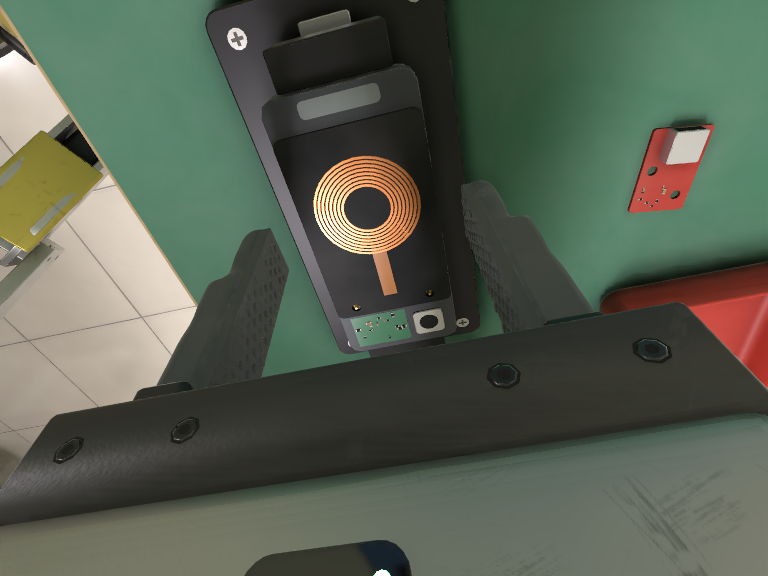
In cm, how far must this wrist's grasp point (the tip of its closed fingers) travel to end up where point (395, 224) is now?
1.4

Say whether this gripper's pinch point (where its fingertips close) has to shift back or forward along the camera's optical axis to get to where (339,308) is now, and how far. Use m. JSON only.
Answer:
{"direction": "forward", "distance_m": 0.035}

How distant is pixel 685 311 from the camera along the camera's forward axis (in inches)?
2.41

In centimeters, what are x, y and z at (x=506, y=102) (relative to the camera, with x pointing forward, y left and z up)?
(16.8, -5.1, 7.7)

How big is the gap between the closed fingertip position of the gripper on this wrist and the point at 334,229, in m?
0.018

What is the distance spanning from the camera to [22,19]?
0.146m

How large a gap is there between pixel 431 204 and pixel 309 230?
49 mm

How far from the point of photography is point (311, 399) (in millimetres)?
64

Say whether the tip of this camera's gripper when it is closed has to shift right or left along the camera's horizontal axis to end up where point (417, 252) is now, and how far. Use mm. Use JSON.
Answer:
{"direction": "right", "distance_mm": 19}

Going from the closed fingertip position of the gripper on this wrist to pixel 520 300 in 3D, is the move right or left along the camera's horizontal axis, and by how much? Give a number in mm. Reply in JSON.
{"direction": "right", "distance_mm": 36}

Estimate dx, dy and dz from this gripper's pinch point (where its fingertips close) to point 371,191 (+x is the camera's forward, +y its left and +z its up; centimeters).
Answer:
(0.1, -0.1, 1.5)

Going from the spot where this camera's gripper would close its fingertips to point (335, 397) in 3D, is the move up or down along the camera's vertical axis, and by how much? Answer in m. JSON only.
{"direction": "down", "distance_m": 0.039}

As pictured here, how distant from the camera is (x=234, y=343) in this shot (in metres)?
0.106

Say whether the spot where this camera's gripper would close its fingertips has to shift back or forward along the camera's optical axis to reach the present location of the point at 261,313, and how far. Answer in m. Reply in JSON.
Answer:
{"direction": "back", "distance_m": 0.025}

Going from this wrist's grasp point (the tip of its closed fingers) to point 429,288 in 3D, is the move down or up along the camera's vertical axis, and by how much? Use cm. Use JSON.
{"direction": "down", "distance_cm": 2.2}

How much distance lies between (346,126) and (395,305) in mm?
81

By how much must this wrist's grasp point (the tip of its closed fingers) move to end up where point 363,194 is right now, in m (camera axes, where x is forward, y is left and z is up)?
(0.002, 0.002, 0.014)

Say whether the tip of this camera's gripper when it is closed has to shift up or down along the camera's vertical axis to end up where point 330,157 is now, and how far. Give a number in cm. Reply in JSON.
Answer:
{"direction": "up", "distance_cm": 2.5}

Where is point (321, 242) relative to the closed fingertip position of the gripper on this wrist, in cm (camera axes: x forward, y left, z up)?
(1.4, 2.0, -0.3)

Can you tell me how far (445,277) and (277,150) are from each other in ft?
0.279
